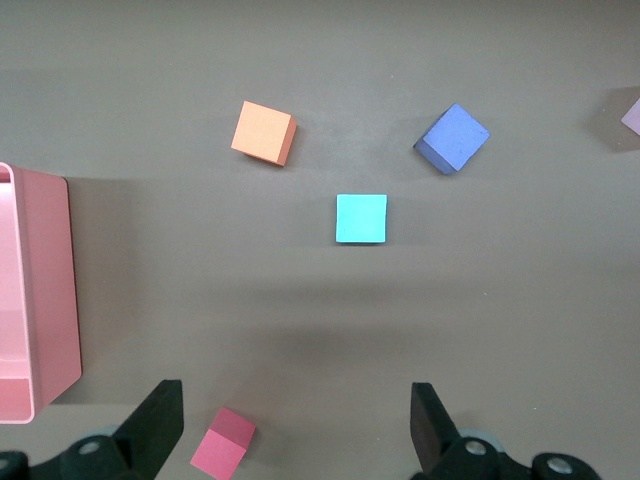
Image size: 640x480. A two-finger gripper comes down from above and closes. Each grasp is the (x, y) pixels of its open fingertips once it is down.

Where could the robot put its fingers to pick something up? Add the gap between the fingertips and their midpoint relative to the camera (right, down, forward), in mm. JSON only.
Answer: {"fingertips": [[329, 217], [390, 219]], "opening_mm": 78, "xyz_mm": [48, -34, 504]}

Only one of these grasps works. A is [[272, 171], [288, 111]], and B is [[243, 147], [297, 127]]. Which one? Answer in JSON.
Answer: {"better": "A", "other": "finger_hits_object"}

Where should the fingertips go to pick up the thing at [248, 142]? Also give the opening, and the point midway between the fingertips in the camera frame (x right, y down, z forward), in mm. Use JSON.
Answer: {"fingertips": [[257, 167], [270, 103]], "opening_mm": 82, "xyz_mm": [-76, -139, 498]}

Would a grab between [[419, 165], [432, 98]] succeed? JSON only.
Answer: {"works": false, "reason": "slips"}

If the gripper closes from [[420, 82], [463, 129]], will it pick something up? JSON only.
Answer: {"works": false, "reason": "finger_hits_object"}

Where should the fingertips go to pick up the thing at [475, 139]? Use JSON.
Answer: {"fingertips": [[425, 119], [472, 162]]}

